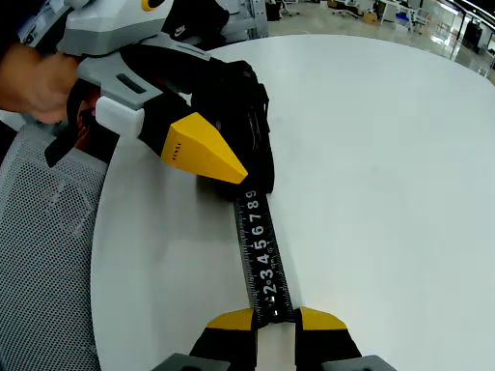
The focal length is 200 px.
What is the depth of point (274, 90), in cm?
21.3
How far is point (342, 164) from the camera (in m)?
0.17
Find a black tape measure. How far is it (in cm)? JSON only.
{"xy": [265, 277], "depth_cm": 11.4}
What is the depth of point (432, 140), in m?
0.17
